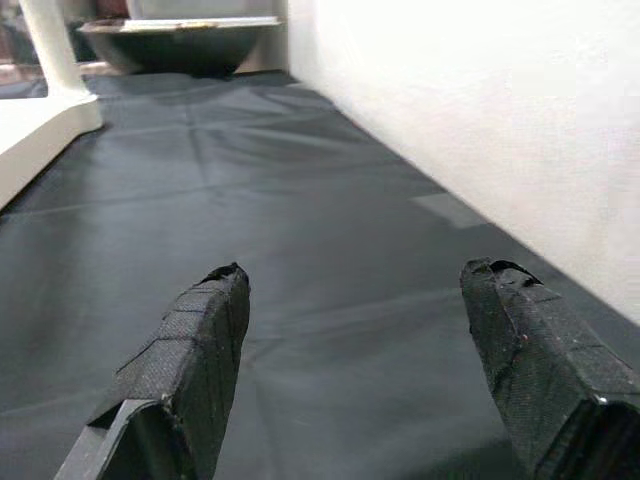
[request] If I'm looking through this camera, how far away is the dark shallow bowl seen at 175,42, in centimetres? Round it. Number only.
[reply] 85
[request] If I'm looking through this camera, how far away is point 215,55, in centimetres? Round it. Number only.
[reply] 88
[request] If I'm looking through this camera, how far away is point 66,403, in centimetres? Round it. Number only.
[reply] 21
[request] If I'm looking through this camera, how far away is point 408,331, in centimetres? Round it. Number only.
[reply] 26
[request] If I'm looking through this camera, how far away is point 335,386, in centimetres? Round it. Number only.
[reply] 22
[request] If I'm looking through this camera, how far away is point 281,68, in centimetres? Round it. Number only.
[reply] 95
